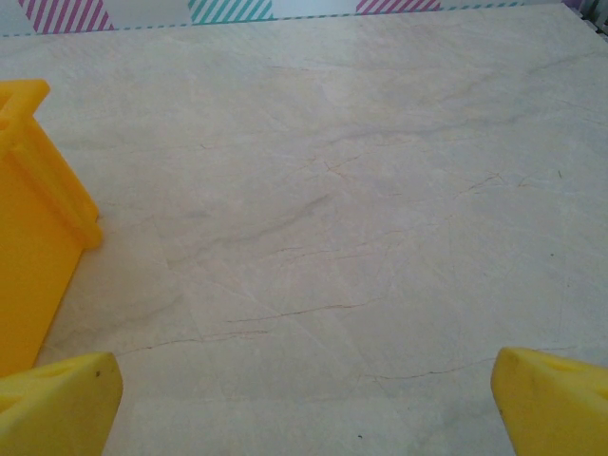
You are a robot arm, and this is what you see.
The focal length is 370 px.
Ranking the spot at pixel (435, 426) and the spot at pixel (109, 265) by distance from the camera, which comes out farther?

spot at pixel (109, 265)

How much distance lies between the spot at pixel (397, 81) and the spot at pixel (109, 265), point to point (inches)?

9.4

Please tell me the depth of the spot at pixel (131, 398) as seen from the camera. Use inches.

5.9

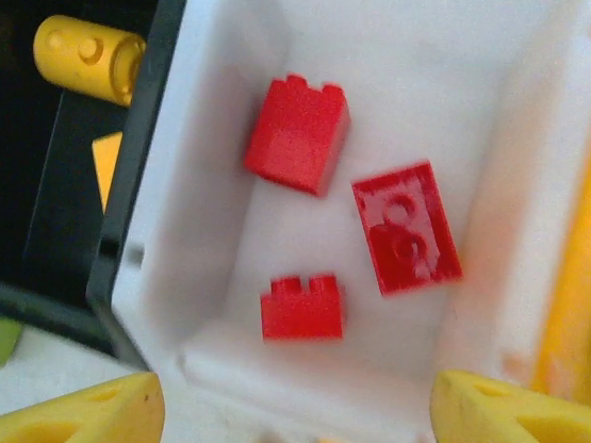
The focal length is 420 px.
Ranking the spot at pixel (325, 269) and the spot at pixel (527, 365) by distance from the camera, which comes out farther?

spot at pixel (325, 269)

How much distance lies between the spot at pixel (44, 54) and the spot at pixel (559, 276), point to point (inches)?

9.0

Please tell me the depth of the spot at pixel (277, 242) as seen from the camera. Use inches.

7.8

